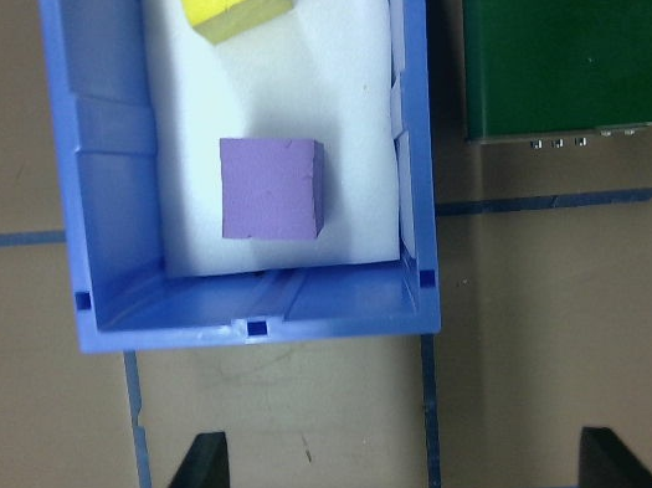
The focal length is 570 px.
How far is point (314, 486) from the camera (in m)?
0.476
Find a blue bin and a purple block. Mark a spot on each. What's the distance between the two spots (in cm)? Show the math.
Blue bin: pixel (129, 306), depth ≈ 35.1 cm
Purple block: pixel (272, 178), depth ≈ 34.6 cm
Difference across the image ≈ 11.7 cm
Depth difference = 35.1 − 34.6 = 0.5 cm
Straight-line distance = √(difference across the image² + depth difference²) = √(11.7² + 0.5²) = 11.7 cm
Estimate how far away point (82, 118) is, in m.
0.311
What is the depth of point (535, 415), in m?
0.461
